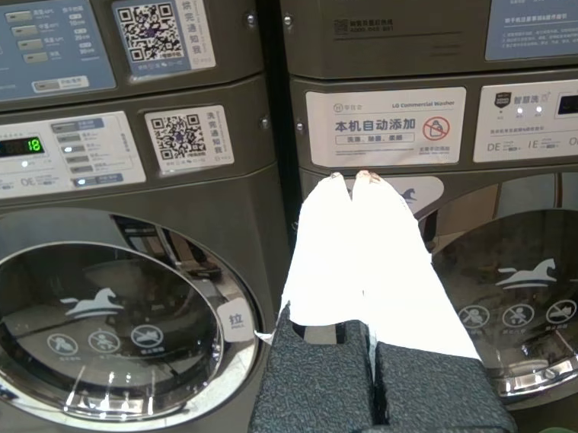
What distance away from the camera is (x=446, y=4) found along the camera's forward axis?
0.518 m

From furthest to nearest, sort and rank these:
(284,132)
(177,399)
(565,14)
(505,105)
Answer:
1. (177,399)
2. (284,132)
3. (505,105)
4. (565,14)

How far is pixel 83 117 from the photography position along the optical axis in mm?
619

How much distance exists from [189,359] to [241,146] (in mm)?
451

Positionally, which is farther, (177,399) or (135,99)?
(177,399)

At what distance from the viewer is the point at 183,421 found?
0.990m

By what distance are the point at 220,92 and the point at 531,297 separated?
0.591 meters

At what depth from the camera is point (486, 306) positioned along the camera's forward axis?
2.650 ft

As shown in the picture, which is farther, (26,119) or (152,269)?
(152,269)

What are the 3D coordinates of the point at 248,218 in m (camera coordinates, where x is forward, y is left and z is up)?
(0.738, 0.060, -0.002)

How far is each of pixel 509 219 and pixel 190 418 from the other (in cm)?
70.5

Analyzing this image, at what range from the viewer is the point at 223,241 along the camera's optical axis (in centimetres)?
75.8

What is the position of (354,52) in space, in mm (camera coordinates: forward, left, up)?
(560, -74, 187)

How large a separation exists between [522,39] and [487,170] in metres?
0.172

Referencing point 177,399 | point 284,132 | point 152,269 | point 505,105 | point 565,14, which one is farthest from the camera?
point 177,399

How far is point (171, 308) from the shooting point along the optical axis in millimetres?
845

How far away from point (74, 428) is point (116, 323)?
0.315 meters

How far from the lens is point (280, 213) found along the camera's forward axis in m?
0.758

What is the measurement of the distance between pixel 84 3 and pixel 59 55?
0.227 feet

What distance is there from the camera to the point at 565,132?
602 mm

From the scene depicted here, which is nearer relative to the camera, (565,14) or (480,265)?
(565,14)

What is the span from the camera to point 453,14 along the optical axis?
1.718ft

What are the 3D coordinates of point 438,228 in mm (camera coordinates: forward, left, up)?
(707, -214, -17)
